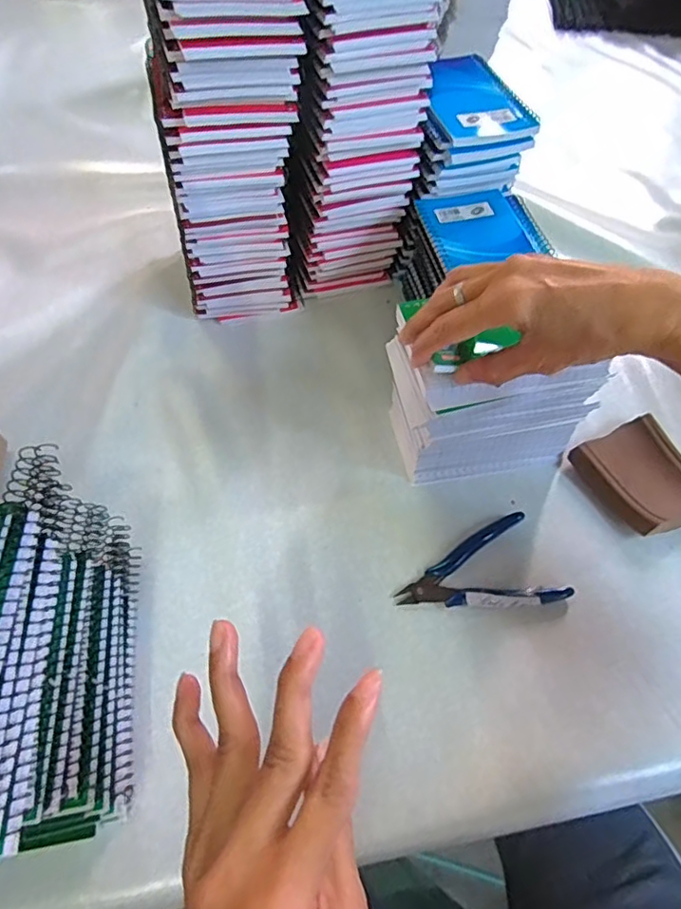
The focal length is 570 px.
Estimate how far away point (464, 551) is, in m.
0.415
